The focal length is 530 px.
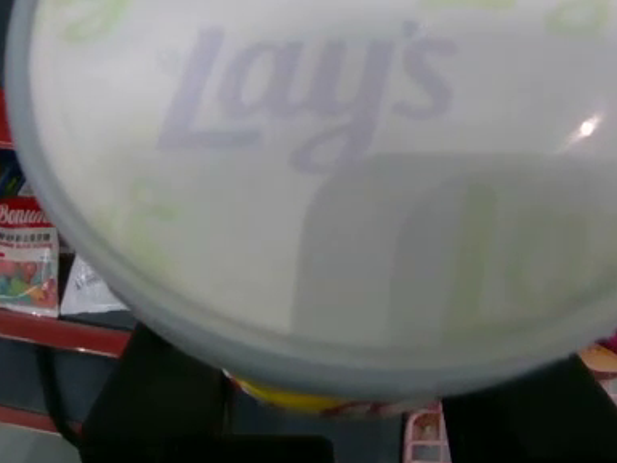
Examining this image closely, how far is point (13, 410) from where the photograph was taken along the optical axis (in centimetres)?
101.6

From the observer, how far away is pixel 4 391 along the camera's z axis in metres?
1.024

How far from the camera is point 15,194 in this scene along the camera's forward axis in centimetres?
77.4

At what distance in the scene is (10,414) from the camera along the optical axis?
1.026 metres

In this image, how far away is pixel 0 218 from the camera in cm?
72.0

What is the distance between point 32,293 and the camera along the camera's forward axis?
0.691 meters

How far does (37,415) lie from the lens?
3.319 ft

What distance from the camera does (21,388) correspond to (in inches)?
40.44
